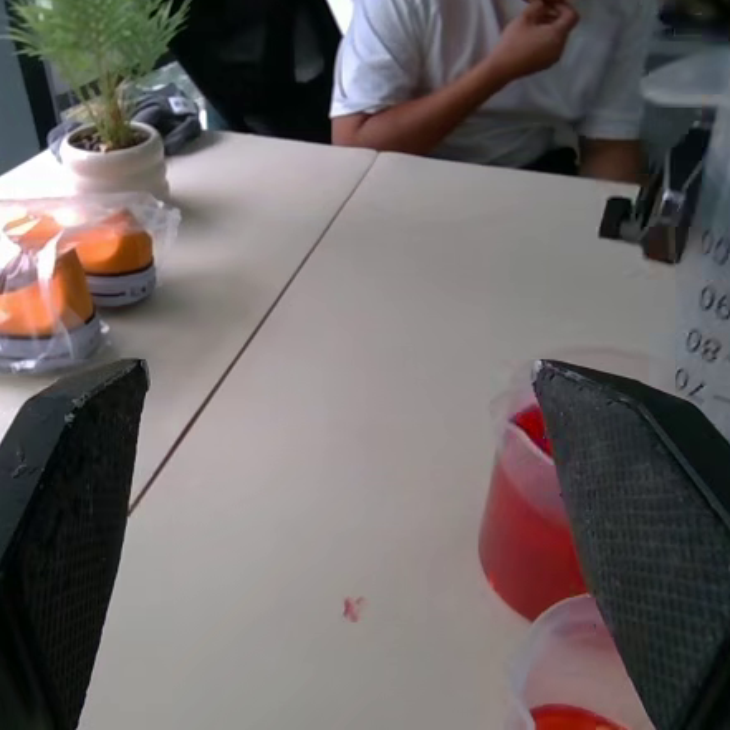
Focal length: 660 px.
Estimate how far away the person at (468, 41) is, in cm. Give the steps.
Physical size ≈ 45.3 cm
Opposite edges: (348, 30), (645, 59)
Size in the image = √((645 − 348)² + (59 − 30)²) = 298 px
Distance = focal length × physical size / size in the image = 660 × 45.3 / 298 = 100.3 cm
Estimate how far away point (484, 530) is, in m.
0.310
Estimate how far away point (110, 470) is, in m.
0.084
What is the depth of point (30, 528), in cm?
6.2
